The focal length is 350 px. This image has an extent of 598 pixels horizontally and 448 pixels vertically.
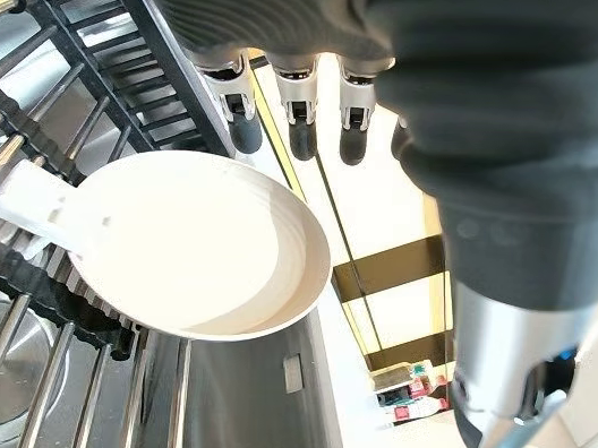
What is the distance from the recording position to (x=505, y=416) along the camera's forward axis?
0.072 metres

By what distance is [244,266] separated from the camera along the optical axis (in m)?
0.311

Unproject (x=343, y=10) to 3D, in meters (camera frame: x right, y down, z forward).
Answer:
(0.008, -0.037, 0.062)

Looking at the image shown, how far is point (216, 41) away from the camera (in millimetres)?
86

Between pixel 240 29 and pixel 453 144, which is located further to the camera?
pixel 240 29

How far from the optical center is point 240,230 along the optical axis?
33.2cm

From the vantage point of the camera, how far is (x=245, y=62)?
0.120 metres

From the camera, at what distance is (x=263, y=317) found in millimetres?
281

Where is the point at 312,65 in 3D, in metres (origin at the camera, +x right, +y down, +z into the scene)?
(0.004, -0.049, 0.110)

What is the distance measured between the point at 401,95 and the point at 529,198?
0.082ft

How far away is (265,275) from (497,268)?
264 mm

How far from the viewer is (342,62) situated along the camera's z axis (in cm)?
12.1

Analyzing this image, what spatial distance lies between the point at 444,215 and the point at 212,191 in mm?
295

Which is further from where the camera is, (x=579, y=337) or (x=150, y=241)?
(x=150, y=241)

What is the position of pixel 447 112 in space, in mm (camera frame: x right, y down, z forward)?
(23, -17, 52)

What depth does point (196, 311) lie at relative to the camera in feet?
0.876

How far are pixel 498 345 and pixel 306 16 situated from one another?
0.245 feet

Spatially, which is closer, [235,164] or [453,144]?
[453,144]

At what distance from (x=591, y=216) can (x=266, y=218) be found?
12.15 inches

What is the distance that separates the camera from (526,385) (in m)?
0.067

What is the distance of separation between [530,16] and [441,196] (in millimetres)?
27

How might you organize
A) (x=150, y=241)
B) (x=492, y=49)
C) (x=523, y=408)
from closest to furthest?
(x=492, y=49)
(x=523, y=408)
(x=150, y=241)

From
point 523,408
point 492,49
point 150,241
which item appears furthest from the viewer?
point 150,241
